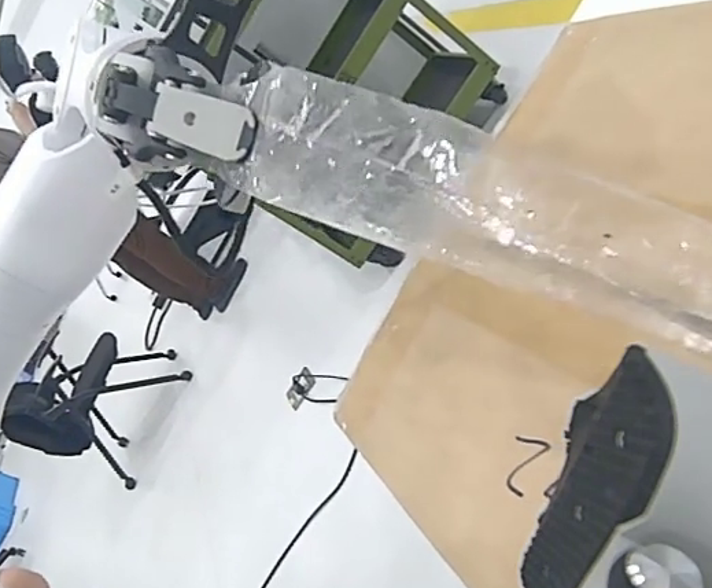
Question: Give the depth of the spot at <412, 362> relative to the camera.
(A) 0.338 m
(B) 0.201 m
(C) 0.119 m
Answer: A

Question: Give the depth of the spot at <570, 315> relative to the camera.
(A) 0.266 m
(B) 0.179 m
Answer: A

Question: Give the depth of the spot at <3, 302> relative to the camera.
(A) 0.208 m
(B) 0.443 m
Answer: B

Question: Give the depth of the spot at <578, 313> relative to the camera.
(A) 0.125 m
(B) 0.260 m
Answer: B

Question: Give the depth of the spot at <277, 335> relative to the camera.
(A) 3.697 m
(B) 5.837 m
(C) 9.215 m
(D) 2.342 m
Answer: D

